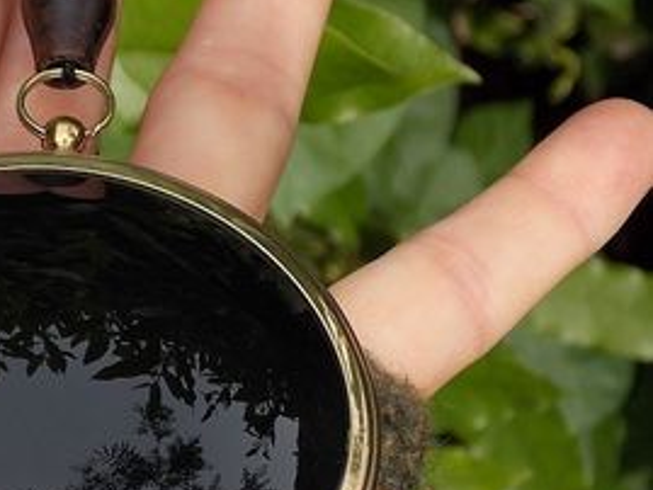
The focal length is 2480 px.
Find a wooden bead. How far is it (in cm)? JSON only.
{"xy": [69, 1], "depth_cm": 33.3}
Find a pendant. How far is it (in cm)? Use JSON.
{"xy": [57, 406], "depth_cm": 29.6}
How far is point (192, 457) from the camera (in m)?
0.296
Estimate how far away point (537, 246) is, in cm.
35.3
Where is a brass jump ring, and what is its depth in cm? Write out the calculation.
Pixel: (61, 76)
Edges: (18, 100), (115, 98)
Apparent size = √((115 - 18)² + (100 - 98)²) = 97 px
Real size ≈ 1.3 cm
Depth = focal length · real size / apparent size = 2480 · 1.3 / 97 = 33.2 cm
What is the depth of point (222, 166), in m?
0.358
